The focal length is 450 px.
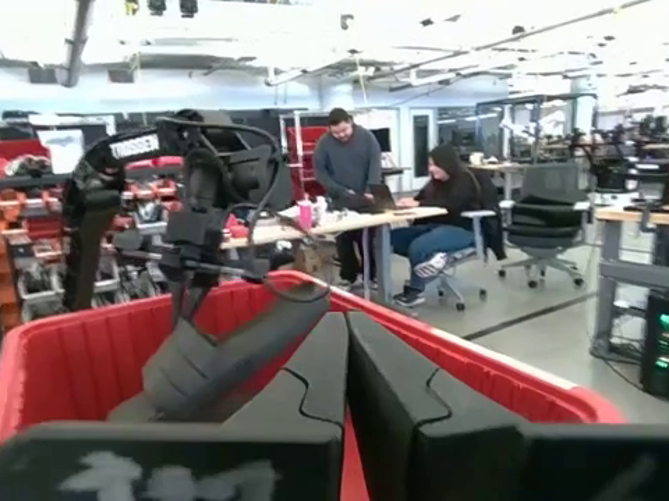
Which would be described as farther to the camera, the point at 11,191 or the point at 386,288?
the point at 386,288

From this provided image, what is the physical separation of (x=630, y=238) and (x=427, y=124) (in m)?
3.646

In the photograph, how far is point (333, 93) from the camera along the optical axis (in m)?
5.868

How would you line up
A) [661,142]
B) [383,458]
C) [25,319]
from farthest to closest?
[661,142]
[25,319]
[383,458]

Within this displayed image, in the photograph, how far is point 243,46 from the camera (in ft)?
17.393

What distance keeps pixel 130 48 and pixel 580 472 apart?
19.672 ft

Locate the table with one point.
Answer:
(356, 221)

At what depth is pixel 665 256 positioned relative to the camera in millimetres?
2913

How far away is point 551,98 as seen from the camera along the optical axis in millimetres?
5875

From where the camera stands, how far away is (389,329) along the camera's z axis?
53.3cm

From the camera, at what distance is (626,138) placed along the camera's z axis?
5.825m

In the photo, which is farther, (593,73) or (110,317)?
(593,73)

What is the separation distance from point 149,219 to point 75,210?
1.778 metres

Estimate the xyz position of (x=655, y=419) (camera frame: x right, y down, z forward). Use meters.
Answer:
(1.427, 0.757, 2.113)

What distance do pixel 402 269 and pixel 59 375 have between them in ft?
11.398

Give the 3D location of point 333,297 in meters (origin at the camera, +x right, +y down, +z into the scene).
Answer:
(-0.003, 0.067, 0.648)

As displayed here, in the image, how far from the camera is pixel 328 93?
5855 mm

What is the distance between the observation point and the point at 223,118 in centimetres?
55.6
